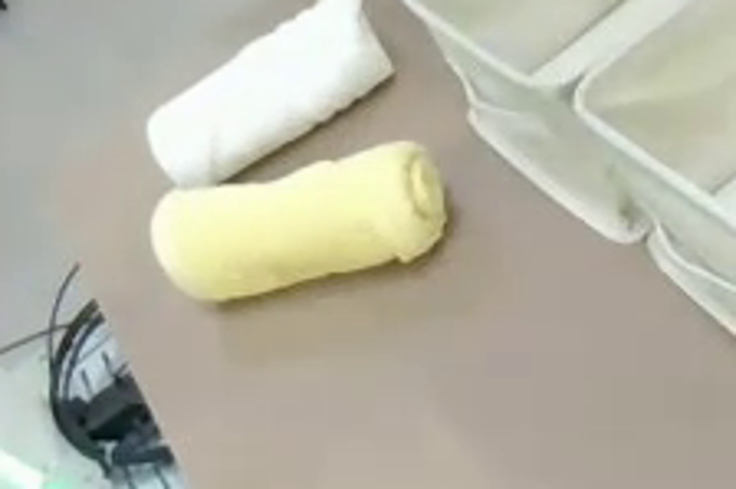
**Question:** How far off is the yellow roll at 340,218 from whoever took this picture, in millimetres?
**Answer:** 811 mm

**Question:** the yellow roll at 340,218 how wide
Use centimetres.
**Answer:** 7.2 cm

